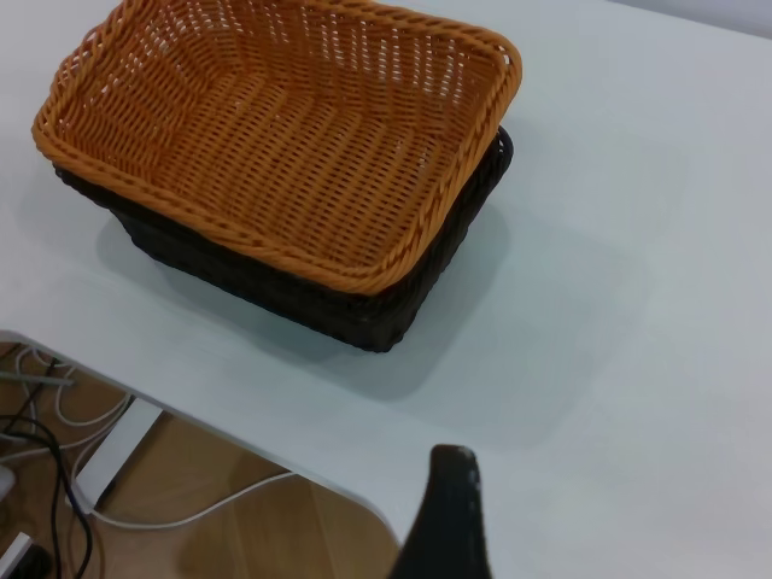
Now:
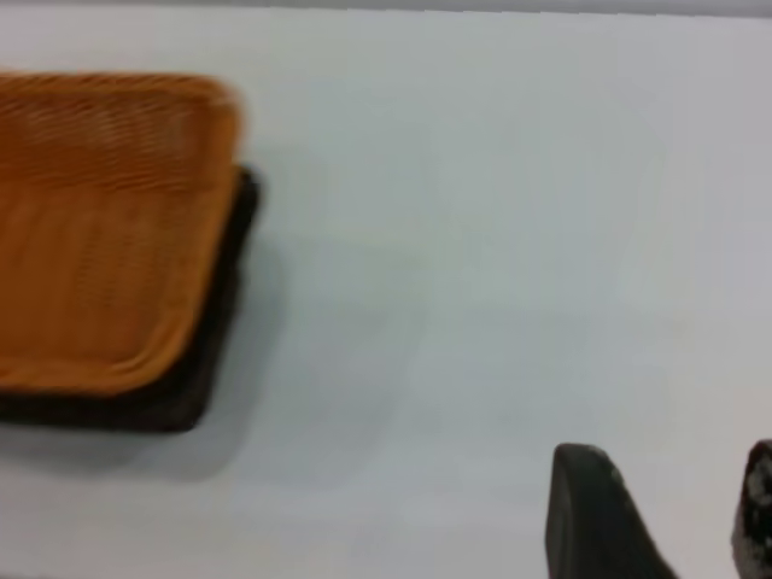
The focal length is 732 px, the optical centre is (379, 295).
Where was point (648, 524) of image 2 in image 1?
on the gripper
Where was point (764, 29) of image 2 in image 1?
out of view
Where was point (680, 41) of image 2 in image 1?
out of view
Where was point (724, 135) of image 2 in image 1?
out of view
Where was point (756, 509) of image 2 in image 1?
on the gripper
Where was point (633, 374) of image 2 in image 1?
out of view
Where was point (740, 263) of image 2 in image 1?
out of view
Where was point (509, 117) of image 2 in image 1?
out of view
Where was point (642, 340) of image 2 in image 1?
out of view
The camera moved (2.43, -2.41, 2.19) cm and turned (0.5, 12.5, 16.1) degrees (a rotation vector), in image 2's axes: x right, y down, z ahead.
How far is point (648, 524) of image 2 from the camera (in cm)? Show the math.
Match in image 1: it moves with the camera, so can't triangulate
Depth by eye ≈ 9.6 cm
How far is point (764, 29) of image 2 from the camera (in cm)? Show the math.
Match in image 1: out of view, so can't triangulate
Depth by eye ≈ 56.6 cm
